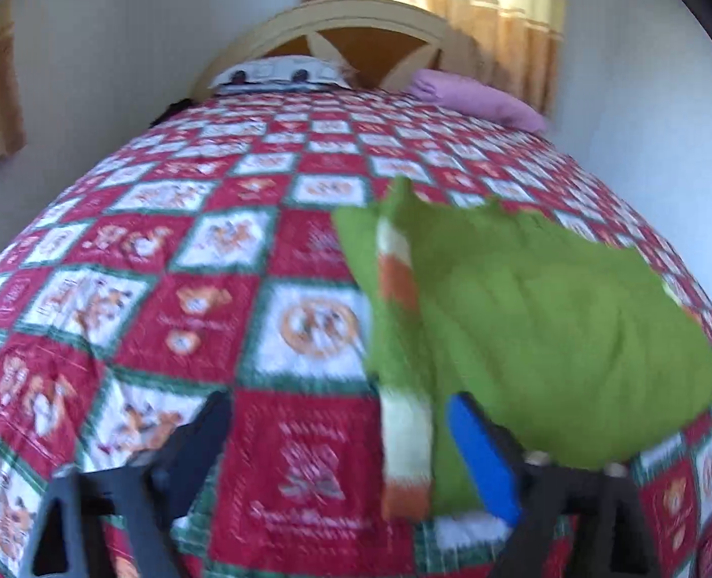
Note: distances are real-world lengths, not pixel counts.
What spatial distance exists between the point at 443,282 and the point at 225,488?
186 millimetres

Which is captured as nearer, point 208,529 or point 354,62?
point 208,529

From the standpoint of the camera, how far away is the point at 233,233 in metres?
0.270

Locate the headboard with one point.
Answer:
(347, 33)

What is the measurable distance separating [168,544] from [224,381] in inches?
5.15

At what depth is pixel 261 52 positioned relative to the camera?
121.3cm

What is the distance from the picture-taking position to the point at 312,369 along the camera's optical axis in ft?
0.571

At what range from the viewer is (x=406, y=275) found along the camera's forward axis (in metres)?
0.193

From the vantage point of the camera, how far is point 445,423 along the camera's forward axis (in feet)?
0.463

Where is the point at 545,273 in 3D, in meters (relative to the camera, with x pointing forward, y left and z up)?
(0.249, -0.176, 0.017)

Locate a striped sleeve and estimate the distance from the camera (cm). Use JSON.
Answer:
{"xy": [400, 371], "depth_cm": 15.2}

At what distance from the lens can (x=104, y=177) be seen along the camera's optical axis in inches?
15.31

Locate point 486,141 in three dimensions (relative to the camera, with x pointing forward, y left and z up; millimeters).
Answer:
(708, -350, 396)

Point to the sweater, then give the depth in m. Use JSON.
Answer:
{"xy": [539, 320], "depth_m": 0.195}

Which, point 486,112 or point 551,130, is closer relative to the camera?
point 486,112

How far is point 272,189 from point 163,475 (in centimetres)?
33.2

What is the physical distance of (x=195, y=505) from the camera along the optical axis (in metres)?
0.105

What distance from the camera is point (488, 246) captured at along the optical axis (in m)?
0.269

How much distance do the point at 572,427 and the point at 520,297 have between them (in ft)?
0.345
